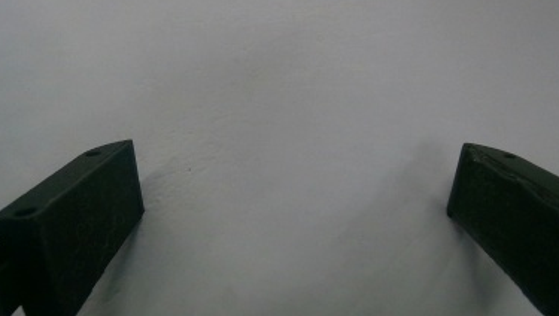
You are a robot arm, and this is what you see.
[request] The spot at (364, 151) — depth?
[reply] 10.8 cm
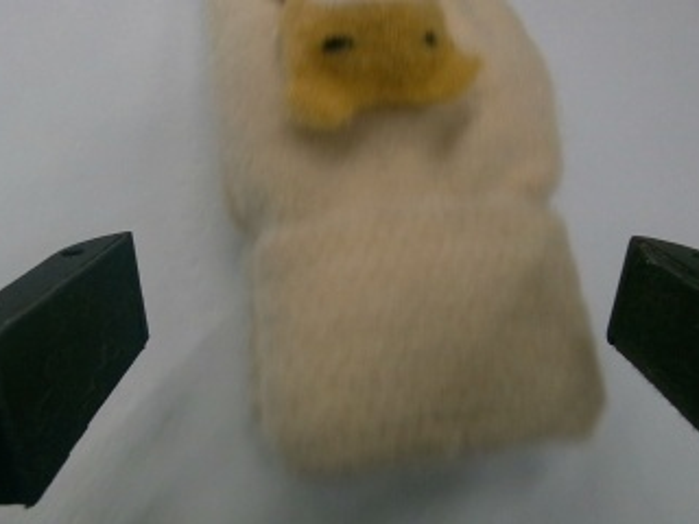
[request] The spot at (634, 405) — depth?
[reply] 13.4 cm
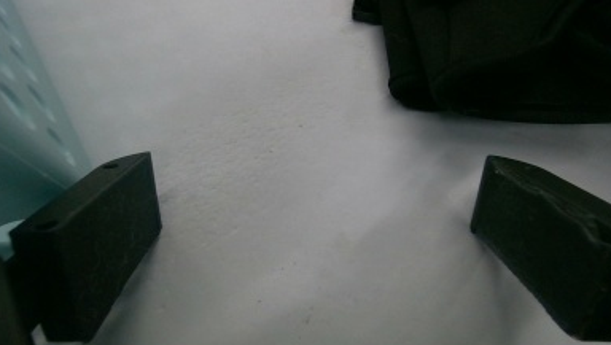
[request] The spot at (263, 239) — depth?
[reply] 9.7 cm
